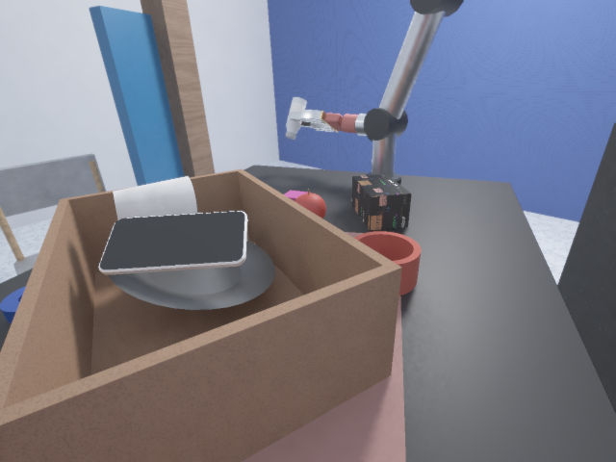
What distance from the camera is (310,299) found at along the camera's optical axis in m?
0.224

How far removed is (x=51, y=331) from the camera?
0.247m

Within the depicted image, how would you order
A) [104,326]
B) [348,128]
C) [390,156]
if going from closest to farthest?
1. [104,326]
2. [390,156]
3. [348,128]

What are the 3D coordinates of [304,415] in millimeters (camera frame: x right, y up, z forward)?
(-3, -149, 263)

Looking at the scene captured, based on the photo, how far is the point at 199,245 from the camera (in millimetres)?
345

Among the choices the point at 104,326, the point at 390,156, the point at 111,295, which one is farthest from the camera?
the point at 390,156

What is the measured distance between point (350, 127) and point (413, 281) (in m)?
0.541

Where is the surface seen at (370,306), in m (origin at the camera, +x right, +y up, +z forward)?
(0.049, -0.059, 0.255)

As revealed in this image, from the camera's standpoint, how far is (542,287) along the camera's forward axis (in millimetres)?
426

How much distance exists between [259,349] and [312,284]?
183mm

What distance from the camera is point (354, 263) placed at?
0.297 metres

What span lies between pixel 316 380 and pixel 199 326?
0.179 meters

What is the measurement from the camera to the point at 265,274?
0.407 metres

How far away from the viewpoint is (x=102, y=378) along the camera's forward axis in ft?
0.560

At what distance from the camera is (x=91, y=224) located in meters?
0.466

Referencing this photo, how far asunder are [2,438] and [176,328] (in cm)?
22.3

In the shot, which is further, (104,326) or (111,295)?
(111,295)

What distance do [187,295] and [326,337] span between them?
0.179 metres

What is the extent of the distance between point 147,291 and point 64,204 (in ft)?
0.674

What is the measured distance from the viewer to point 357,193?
658mm

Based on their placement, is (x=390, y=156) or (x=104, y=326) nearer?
(x=104, y=326)

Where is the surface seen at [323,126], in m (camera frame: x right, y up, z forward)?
(0.045, 0.299, 0.931)

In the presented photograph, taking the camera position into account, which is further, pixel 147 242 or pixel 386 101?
pixel 386 101
